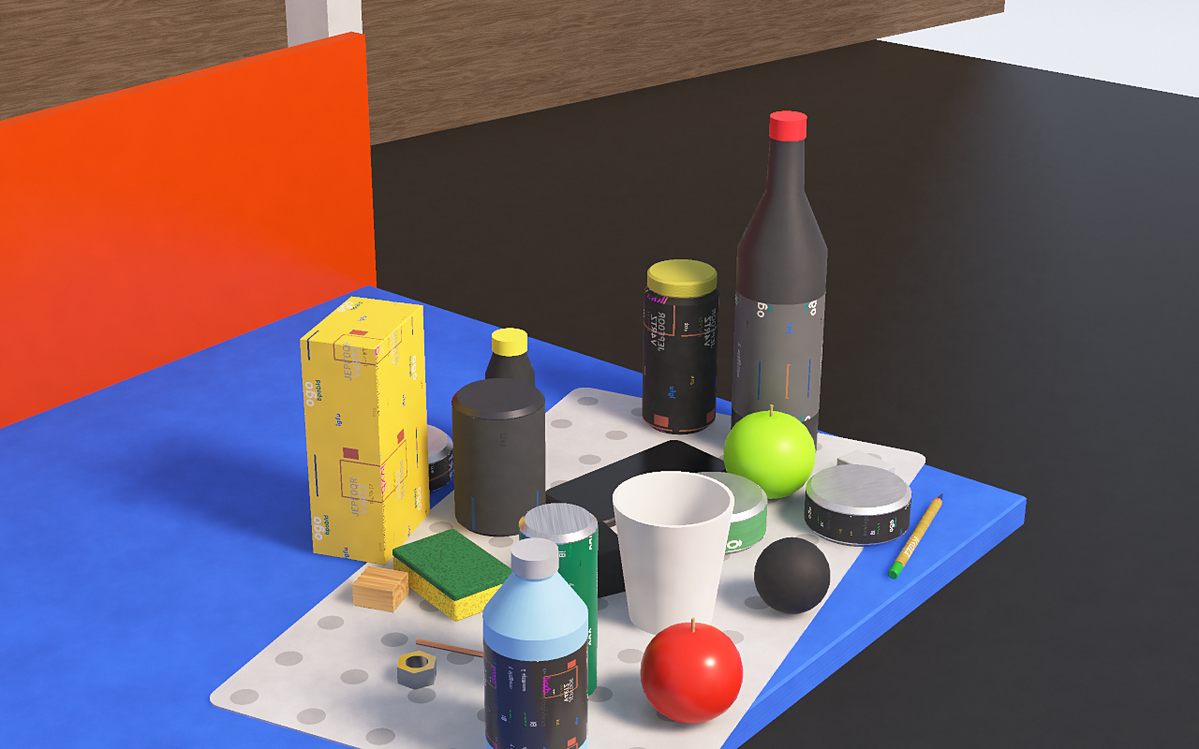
Q1. Hey, which is nearer the camera, the box at [366, 428] or the jar at [680, 346]?
A1. Looking at the box at [366, 428] and the jar at [680, 346], what sits nearer the lens is the box.

Q2. Roughly how far is the box at [366, 428] from the pen at [915, 537] in the actual scene? A rough figure will do.
A2. Measured in 3D, the distance from the box at [366, 428] to the pen at [915, 537] is 44 cm.

Q3. From where this photo was taken, how far away is pixel [631, 546]? A rough figure will do.
A3. The z-distance from the camera to pixel [631, 546] is 137 cm.

Q4. What distance is pixel [573, 93] from the camera at? A rough figure will do.
A4. Pixel [573, 93] appears at a camera distance of 571 cm.

Q5. Check whether pixel [1045, 742] lies at a greater depth than the pen at [915, 537].
A5. yep

Q6. Compute the depth of the can at [857, 505] in camera coordinates. A rough figure will do.
A6. The distance from the camera to the can at [857, 505] is 151 cm.

